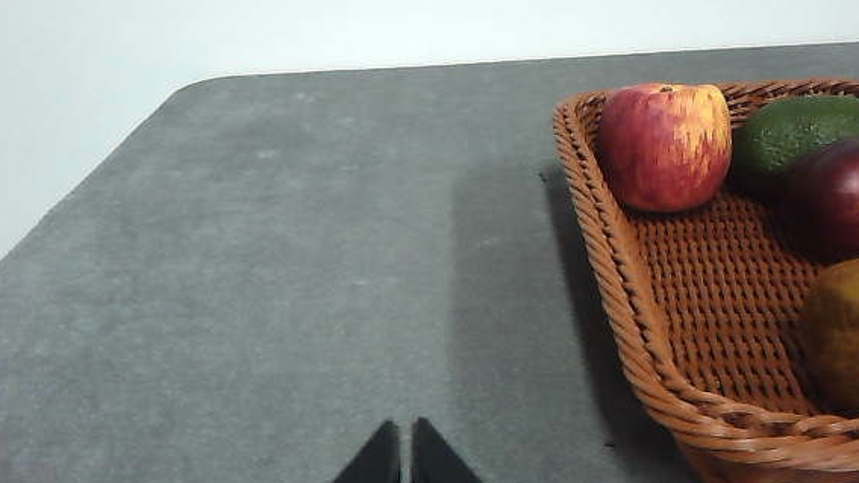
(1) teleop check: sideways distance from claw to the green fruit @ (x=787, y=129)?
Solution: 0.20 m to the right
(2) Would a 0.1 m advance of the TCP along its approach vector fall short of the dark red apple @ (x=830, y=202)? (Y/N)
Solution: Y
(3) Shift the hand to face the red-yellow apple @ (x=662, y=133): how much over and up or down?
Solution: 0.13 m to the right / 0.01 m up
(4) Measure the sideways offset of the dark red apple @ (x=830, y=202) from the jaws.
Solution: 0.19 m to the right
